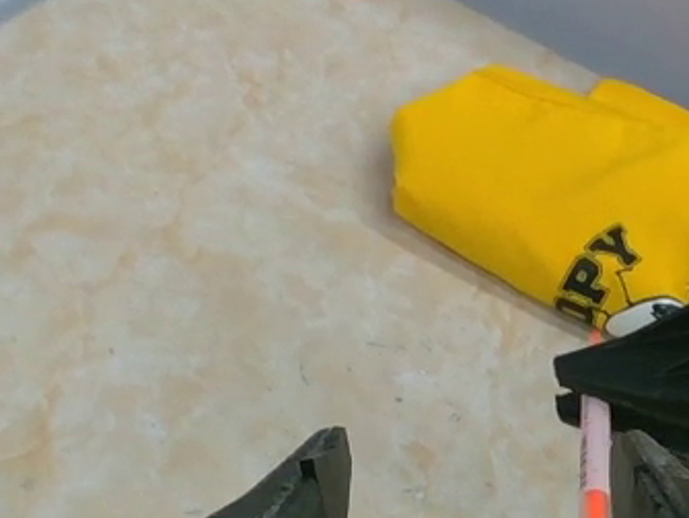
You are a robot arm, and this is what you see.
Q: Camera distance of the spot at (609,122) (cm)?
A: Approx. 61.0 cm
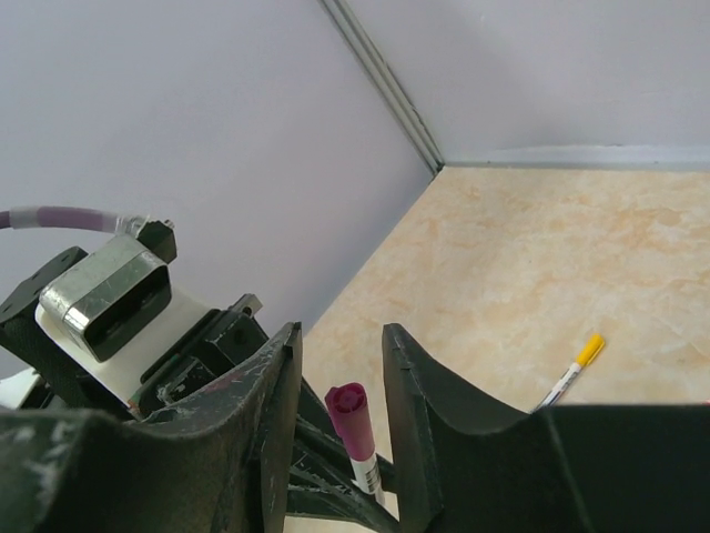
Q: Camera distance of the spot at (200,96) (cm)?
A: Approx. 70.9 cm
